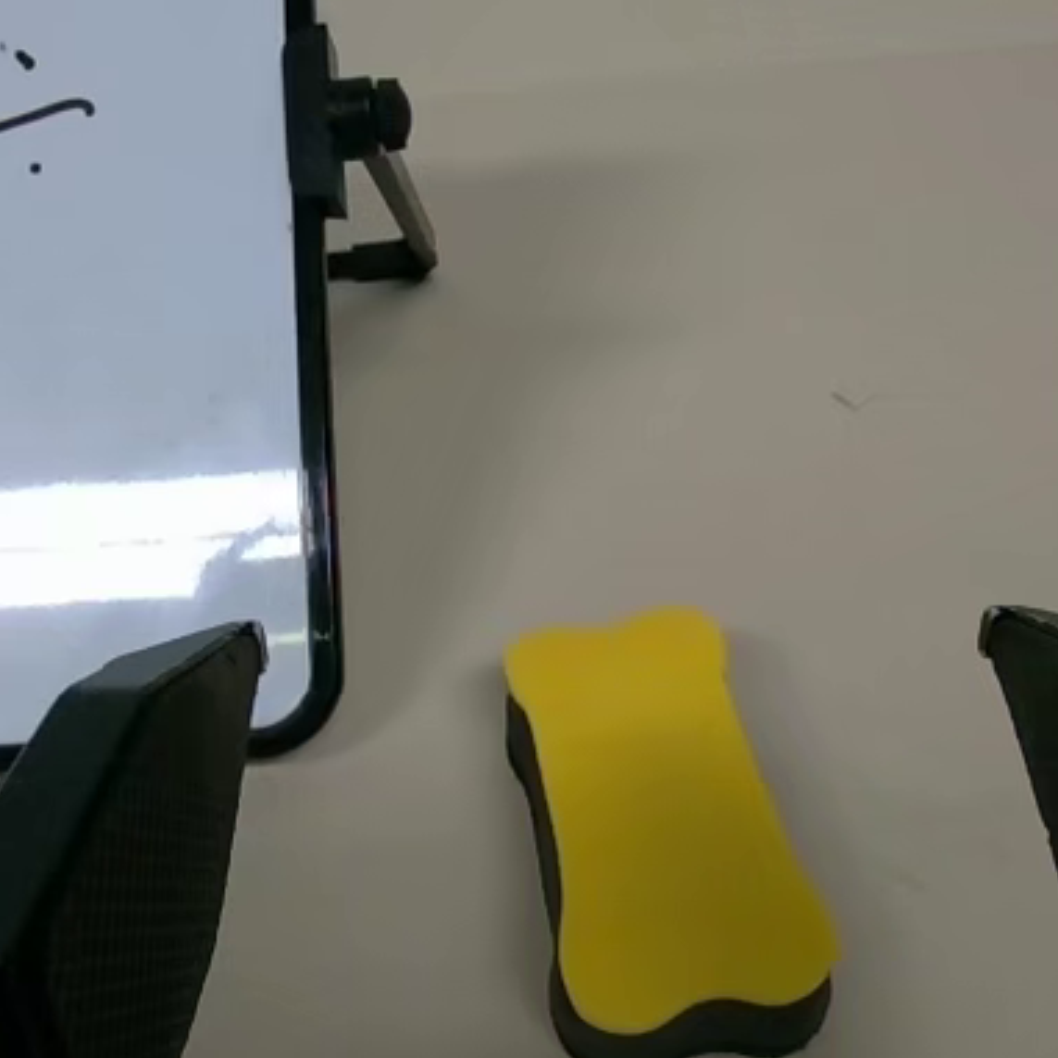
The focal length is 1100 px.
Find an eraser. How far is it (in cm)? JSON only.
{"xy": [665, 837], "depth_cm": 15.3}
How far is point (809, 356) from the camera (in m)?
0.260
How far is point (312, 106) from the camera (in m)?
0.201
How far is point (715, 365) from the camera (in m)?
0.258
